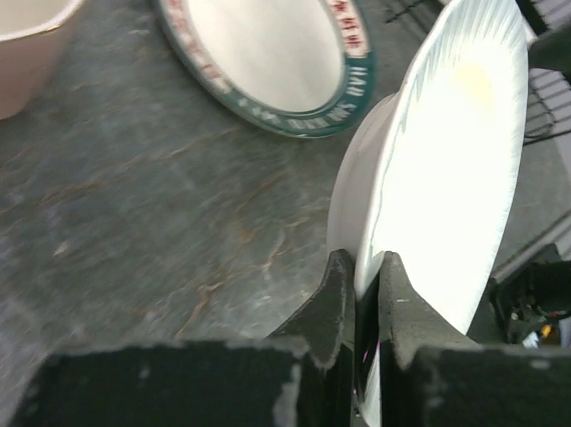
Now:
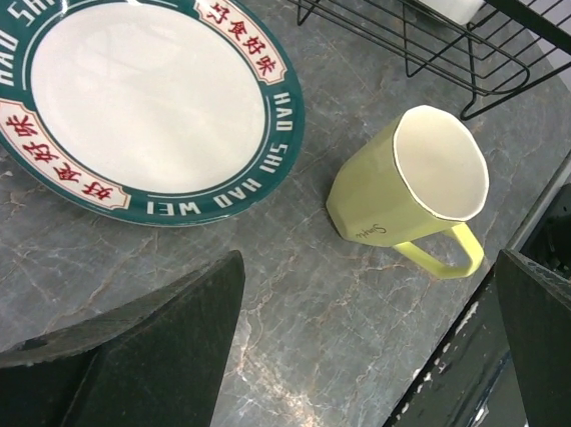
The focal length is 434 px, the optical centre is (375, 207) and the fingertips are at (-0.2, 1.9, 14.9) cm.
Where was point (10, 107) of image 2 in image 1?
out of view
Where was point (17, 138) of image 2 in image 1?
[167, 6]
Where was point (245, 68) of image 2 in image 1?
[334, 37]
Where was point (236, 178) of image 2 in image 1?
[309, 113]
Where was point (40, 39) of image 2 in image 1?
out of view
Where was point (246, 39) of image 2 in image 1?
[344, 17]
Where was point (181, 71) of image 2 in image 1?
[288, 17]
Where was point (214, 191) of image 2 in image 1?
[289, 115]
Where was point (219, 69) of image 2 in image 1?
[315, 30]
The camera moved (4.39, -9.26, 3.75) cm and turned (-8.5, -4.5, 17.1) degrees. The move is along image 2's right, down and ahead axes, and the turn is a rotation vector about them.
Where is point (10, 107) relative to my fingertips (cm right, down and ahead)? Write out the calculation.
Same point in image 1: out of view, so can't triangulate
Depth by eye: about 24.1 cm
Right of the camera: about -20.5 cm
Down from the camera: about -5.6 cm
From the fingertips = (right, down, depth) - fingertips = (-20.5, -5.6, 24.1) - (-0.2, 1.9, 14.9) = (-20.3, -7.5, 9.2) cm
Would the fingertips close on that exact spot? no
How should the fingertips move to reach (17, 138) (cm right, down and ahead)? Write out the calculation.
Same point in image 1: (167, 6)
Lens distortion: small
Without the rotation = (167, 6) rotated by (8.5, 4.5, -17.1) degrees = (134, 3)
Parallax in y = 3 - 138 = -135 px
Pixels from centre = 3 - 207 = -204 px
Depth = (focal length * move down - pixels from centre * move ahead) / parallax = (434 * (-9.26) - (-204) * 3.75) / (-135) = (-4018.84 - (-765)) / (-135) = -3253.84 / (-135) = 24.1 cm
Right of the camera: about -20.2 cm
Down from the camera: about -3.9 cm
From the fingertips = (right, down, depth) - fingertips = (-20.2, -3.9, 24.1) - (-0.2, 1.9, 14.9) = (-20.0, -5.8, 9.2) cm
Would the fingertips close on that exact spot? no
